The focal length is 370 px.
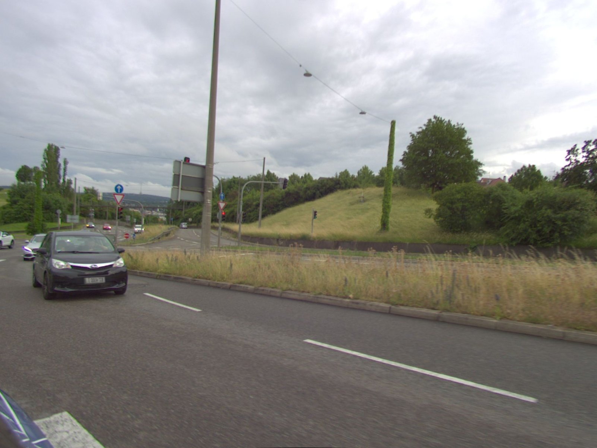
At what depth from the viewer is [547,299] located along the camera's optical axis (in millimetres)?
7164

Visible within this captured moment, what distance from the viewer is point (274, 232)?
49.6 metres

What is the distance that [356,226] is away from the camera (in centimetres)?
3903

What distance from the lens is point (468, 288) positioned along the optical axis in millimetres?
9022

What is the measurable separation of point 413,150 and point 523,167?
33.5 m

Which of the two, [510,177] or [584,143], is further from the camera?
[510,177]

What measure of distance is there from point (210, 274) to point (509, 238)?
23301 mm

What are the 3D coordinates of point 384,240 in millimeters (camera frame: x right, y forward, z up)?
(7500, 32484, -1392)

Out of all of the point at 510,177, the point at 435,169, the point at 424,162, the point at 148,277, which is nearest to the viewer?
the point at 148,277

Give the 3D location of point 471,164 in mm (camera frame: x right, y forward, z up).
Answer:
(20987, 44859, 6975)

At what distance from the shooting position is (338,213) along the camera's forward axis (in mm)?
47811

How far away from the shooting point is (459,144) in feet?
146

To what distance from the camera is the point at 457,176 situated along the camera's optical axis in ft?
142

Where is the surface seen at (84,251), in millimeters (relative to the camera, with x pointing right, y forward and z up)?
(-6097, 10745, -769)

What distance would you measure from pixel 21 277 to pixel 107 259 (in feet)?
20.8

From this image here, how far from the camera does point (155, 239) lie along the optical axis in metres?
43.5

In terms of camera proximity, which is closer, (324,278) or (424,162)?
(324,278)

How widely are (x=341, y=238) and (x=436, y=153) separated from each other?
18886 millimetres

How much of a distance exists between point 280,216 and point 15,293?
52.4 meters

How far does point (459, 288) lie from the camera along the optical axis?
26.2ft

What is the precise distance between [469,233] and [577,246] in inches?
294

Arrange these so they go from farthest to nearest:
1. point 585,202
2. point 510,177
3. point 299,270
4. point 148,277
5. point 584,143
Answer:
point 510,177, point 584,143, point 585,202, point 148,277, point 299,270

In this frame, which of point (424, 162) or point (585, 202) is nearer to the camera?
point (585, 202)
